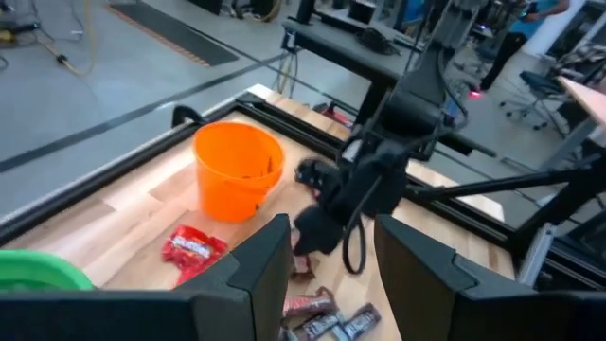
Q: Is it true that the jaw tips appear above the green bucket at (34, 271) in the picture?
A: yes
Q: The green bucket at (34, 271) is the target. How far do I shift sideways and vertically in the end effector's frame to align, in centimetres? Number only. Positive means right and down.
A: -24.7, 11.5
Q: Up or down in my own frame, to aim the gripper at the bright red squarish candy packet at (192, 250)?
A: down
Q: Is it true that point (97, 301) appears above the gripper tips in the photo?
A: no
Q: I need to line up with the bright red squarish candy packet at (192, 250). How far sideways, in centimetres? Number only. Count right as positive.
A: -17.5
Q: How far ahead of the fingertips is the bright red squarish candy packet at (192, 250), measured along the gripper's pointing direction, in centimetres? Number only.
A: 28.1
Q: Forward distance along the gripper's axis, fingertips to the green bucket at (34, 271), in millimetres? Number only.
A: 122
